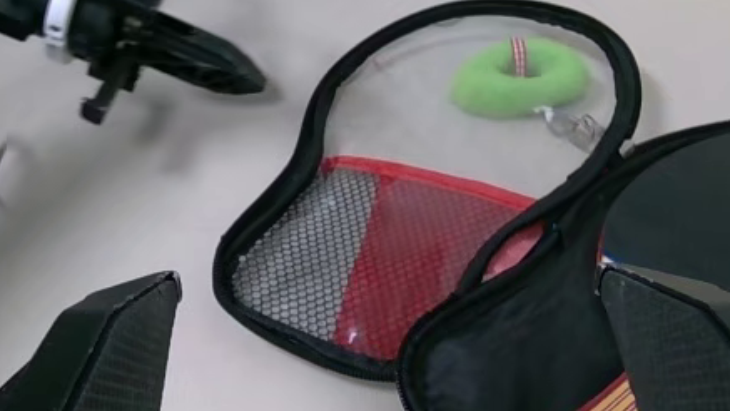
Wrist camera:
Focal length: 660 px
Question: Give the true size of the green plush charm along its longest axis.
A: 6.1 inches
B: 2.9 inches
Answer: B: 2.9 inches

